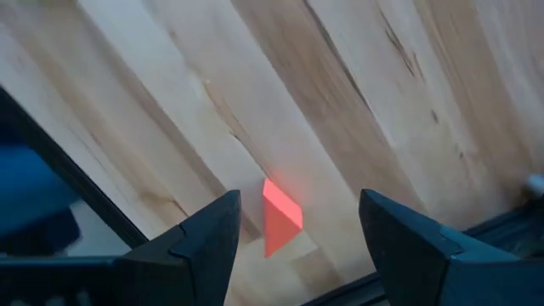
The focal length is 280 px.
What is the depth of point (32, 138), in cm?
22.5
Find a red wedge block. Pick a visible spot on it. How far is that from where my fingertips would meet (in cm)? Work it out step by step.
Where the fingertips would meet: pixel (304, 201), depth: about 10.9 cm
Red wedge block: pixel (280, 218), depth: about 21.0 cm
Forward = object depth - fingertip depth = 21.0 - 10.9 = 10.1 cm
Right of the fingertips: about -0.8 cm
Down from the fingertips: about 2.9 cm
Total distance = sqrt(forward^2 + right^2 + down^2) = sqrt(10.1^2 + (-0.8)^2 + 2.9^2) = 10.5 cm
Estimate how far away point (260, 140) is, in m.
0.217
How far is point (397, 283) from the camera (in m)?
0.080
